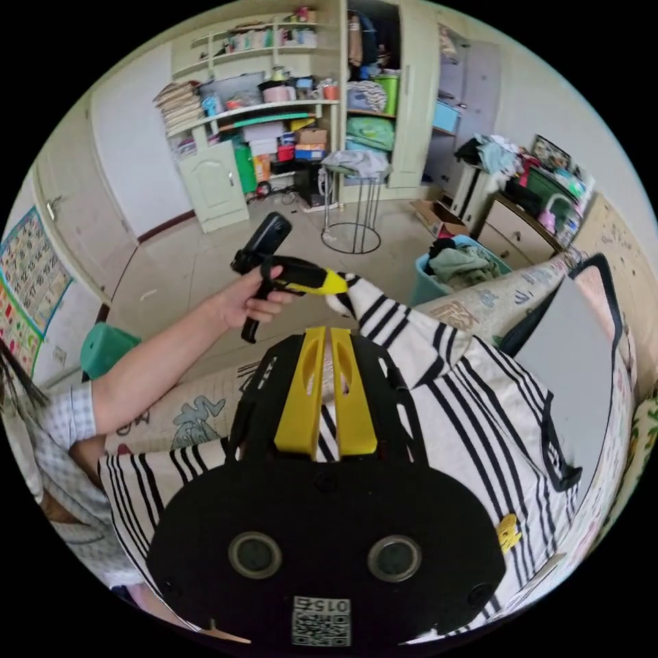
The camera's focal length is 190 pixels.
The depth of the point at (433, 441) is 16cm.
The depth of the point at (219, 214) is 138cm.
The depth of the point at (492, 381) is 21cm.
